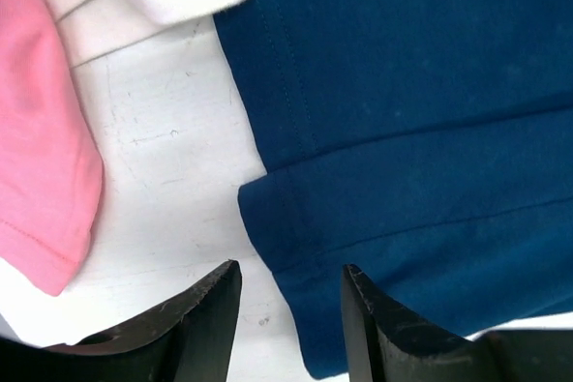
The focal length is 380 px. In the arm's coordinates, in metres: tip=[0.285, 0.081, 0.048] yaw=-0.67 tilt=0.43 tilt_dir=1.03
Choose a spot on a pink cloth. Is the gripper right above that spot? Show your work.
Pink cloth: pixel (50, 161)
Going straight down, the gripper lands at: (295, 234)
Offset right in the picture ≈ -0.110 m
Offset up in the picture ≈ 0.034 m
Picture right, in the arm's axes = (cos(yaw), sin(yaw)) = (cos(-0.67), sin(-0.67)) = (0.784, -0.621)
Picture up, in the arm's axes = (-sin(yaw), cos(yaw)) = (0.621, 0.784)
Move = offset right × picture right + offset up × picture up = -0.110 × (0.784, -0.621) + 0.034 × (0.621, 0.784) = (-0.065, 0.095) m
Target = tip + move = (0.285, 0.081) + (-0.065, 0.095) = (0.220, 0.176) m
Distance to move = √((-0.065)² + 0.095²) = 0.115 m
Lined up (within 0.02 m)? 0.115 ≥ 0.02, so no
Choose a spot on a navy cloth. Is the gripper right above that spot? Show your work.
Navy cloth: pixel (436, 129)
Going straight down, the gripper lands at: (295, 234)
Offset right in the picture ≈ 0.058 m
Offset up in the picture ≈ 0.049 m
Picture right, in the arm's axes = (cos(yaw), sin(yaw)) = (cos(-0.67), sin(-0.67)) = (0.784, -0.621)
Picture up, in the arm's axes = (-sin(yaw), cos(yaw)) = (0.621, 0.784)
Move = offset right × picture right + offset up × picture up = 0.058 × (0.784, -0.621) + 0.049 × (0.621, 0.784) = (0.076, 0.002) m
Target = tip + move = (0.285, 0.081) + (0.076, 0.002) = (0.361, 0.083) m
Distance to move = √(0.076² + 0.002²) = 0.076 m
Lined up (within 0.02 m)? 0.076 ≥ 0.02, so no
